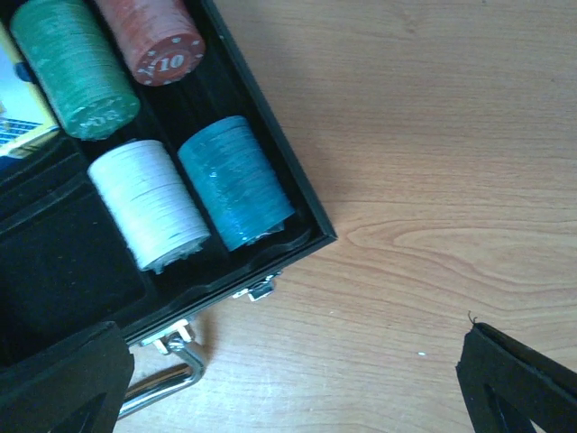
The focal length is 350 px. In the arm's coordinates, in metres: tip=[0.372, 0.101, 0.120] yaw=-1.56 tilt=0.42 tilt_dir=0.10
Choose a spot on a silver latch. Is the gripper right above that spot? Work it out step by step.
Silver latch: at (261, 289)
Going straight down, the gripper lands at: (301, 268)
Offset right in the image ≈ -0.020 m
Offset up in the image ≈ -0.006 m
Image right, in the arm's axes = (cos(yaw), sin(yaw)) = (cos(-1.56), sin(-1.56)) = (0.011, -1.000)
Image up, in the arm's axes = (-sin(yaw), cos(yaw)) = (1.000, 0.011)
Move = offset right × image right + offset up × image up = -0.020 × (0.011, -1.000) + (-0.006) × (1.000, 0.011) = (-0.006, 0.020) m
Goal = tip + move = (0.372, 0.101) + (-0.006, 0.020) = (0.366, 0.121) m
Length of the move = √((-0.006)² + 0.020²) = 0.021 m
Lined up (within 0.02 m)? 0.021 ≥ 0.02, so no
